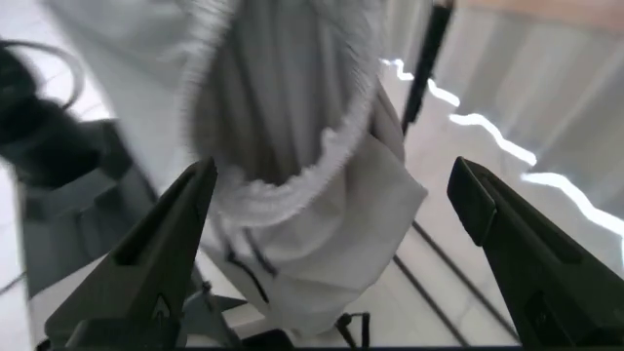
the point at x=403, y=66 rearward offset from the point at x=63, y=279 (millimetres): 1369
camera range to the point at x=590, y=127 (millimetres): 1049
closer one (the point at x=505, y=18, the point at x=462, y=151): point at x=505, y=18
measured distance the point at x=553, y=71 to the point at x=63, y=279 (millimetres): 1422
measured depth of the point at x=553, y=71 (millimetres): 1091
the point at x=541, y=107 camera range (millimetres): 1173
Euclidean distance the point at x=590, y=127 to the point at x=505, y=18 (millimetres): 478
